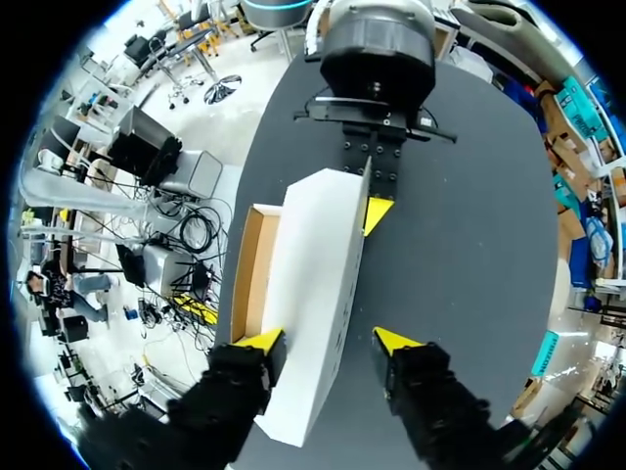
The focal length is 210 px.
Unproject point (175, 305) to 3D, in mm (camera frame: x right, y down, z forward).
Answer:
(-1003, 362, 1063)

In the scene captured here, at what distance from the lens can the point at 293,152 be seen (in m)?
0.293

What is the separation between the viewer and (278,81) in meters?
1.143

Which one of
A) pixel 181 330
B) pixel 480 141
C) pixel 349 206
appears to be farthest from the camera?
pixel 181 330

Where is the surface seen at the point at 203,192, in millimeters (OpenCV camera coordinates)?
(-645, -306, 915)

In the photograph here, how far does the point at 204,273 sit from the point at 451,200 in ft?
3.669

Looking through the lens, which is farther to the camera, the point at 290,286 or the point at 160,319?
the point at 160,319

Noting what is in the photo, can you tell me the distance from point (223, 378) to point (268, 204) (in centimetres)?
26.3

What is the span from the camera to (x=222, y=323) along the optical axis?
28.7 cm

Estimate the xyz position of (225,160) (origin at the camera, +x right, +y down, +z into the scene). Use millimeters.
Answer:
(-657, -588, 1130)

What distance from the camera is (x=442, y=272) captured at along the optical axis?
0.881ft

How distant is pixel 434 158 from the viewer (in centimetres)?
27.8

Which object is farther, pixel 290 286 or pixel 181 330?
pixel 181 330

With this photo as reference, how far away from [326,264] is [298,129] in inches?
10.85

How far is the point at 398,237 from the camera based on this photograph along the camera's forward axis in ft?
0.905

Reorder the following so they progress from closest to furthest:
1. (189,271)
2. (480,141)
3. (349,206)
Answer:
(349,206) < (480,141) < (189,271)

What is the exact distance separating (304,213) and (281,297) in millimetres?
53

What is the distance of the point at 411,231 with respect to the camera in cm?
27.5

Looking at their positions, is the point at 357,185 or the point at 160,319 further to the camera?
the point at 160,319

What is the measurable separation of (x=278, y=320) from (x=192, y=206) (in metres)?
1.131

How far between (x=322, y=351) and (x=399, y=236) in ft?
0.690

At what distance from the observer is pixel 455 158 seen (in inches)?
10.84

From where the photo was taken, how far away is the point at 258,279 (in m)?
0.281
